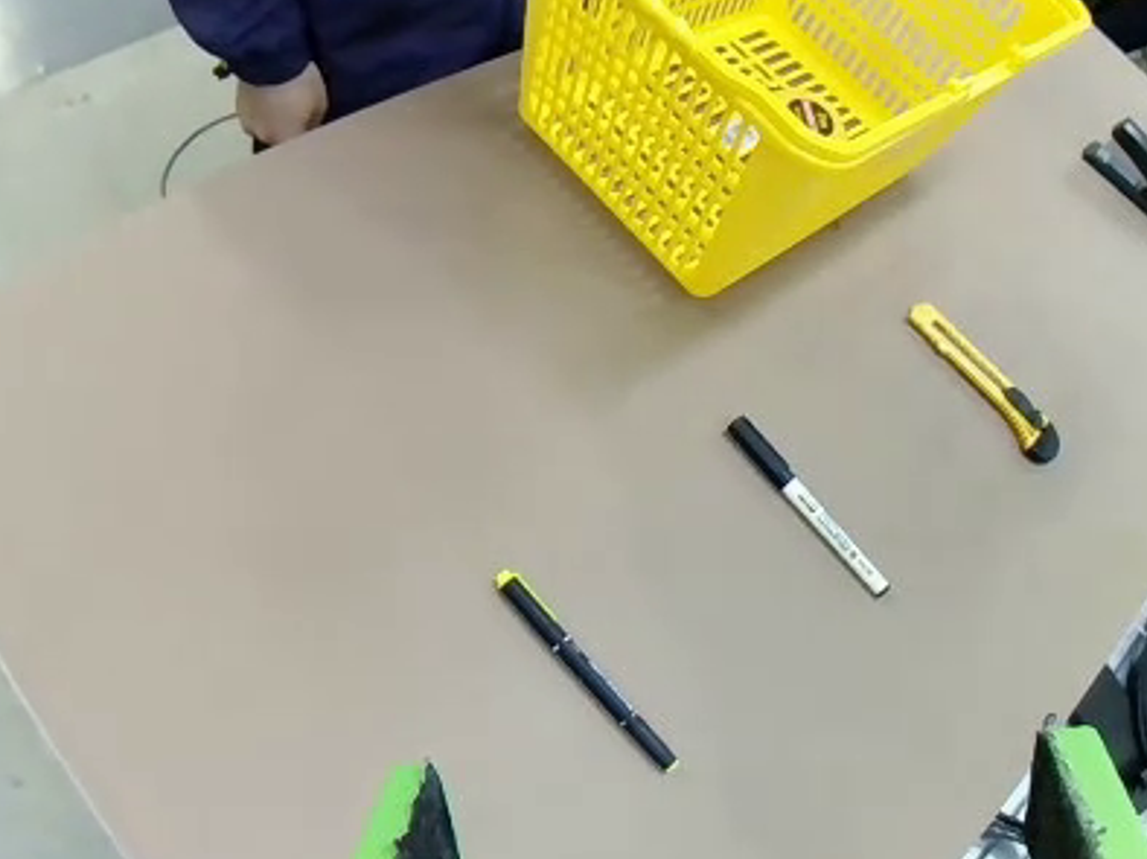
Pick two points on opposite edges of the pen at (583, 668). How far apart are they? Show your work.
True size: about 13.2 cm
Opposite edges: (499, 574), (669, 766)
Apparent size = sqrt((669 - 499)^2 + (766 - 574)^2) = 256 px
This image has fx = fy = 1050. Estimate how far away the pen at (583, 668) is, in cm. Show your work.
Depth = focal length * true size / apparent size = 1050 * 13.2 / 256 = 54.1 cm
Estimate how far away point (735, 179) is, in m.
0.556
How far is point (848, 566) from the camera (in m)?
0.619
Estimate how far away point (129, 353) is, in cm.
52.6
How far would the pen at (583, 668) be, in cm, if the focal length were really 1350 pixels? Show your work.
Depth = focal length * true size / apparent size = 1350 * 13.2 / 256 = 69.6 cm
